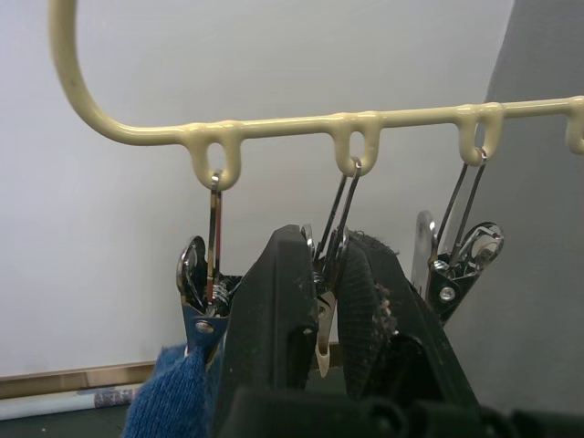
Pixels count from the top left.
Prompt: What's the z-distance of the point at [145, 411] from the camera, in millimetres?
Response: 100 millimetres

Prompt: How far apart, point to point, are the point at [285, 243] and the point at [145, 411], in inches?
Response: 2.6 inches

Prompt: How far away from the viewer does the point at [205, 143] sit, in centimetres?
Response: 11.0 centimetres

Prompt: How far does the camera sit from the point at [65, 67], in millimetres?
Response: 97 millimetres

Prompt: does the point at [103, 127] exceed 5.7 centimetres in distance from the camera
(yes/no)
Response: Yes

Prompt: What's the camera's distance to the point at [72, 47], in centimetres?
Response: 10.3 centimetres

